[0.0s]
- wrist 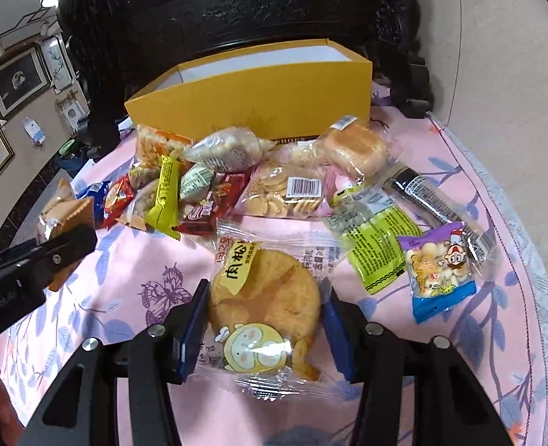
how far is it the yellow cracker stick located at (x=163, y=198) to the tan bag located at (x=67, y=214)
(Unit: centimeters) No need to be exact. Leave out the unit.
12
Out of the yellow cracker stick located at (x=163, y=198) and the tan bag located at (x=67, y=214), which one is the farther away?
yellow cracker stick
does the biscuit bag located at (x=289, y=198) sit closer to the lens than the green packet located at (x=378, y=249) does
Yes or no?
No.
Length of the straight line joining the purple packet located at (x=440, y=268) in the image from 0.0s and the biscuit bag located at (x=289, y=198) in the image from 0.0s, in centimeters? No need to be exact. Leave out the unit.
15
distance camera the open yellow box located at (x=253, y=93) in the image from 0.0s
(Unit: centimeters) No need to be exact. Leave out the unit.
25
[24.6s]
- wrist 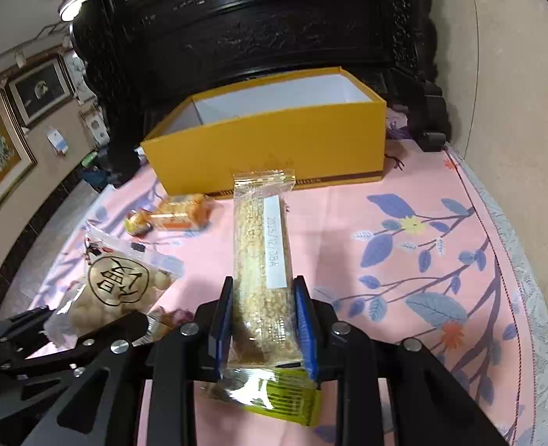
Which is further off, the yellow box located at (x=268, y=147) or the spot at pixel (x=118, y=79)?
spot at pixel (x=118, y=79)
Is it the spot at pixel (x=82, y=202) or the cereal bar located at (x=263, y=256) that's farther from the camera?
spot at pixel (x=82, y=202)
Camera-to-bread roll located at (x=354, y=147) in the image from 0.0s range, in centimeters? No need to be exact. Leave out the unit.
22
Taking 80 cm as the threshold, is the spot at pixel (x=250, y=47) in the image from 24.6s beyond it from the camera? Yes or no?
No.
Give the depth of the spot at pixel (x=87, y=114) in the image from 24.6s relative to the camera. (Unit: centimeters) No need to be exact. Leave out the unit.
262
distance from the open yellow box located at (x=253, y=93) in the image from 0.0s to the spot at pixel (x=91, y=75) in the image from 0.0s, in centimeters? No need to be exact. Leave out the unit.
42
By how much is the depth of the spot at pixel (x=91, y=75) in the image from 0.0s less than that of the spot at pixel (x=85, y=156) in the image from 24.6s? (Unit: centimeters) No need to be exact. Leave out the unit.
243
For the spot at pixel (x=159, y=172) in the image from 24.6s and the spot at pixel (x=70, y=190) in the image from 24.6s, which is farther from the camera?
spot at pixel (x=70, y=190) in the image from 24.6s
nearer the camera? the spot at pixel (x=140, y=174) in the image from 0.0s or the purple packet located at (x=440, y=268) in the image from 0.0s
purple packet located at (x=440, y=268) in the image from 0.0s
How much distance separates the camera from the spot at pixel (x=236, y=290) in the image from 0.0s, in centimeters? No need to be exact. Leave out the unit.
10
